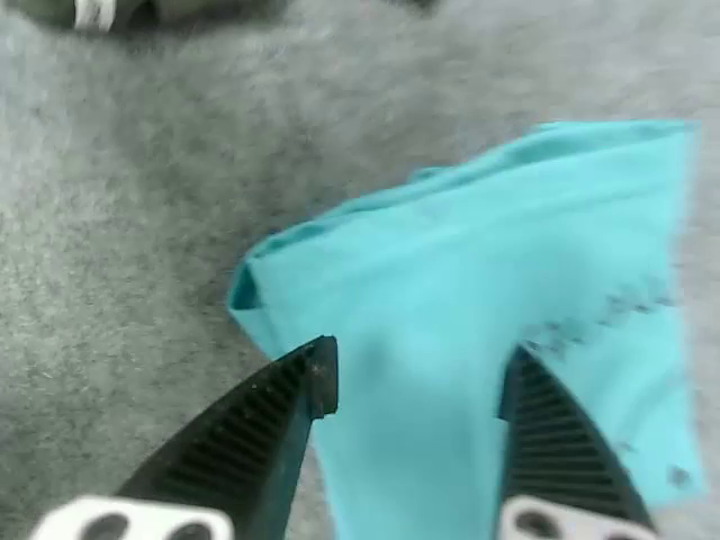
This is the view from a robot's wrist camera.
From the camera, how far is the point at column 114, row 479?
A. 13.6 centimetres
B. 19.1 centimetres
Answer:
B
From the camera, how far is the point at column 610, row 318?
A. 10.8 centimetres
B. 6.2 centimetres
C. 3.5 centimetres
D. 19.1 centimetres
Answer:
D
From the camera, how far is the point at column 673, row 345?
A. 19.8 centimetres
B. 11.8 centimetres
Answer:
A
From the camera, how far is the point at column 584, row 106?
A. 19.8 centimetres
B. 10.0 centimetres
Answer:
A
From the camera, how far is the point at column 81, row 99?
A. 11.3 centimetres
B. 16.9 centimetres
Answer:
B
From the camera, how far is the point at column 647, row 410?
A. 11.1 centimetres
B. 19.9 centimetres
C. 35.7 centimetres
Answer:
B
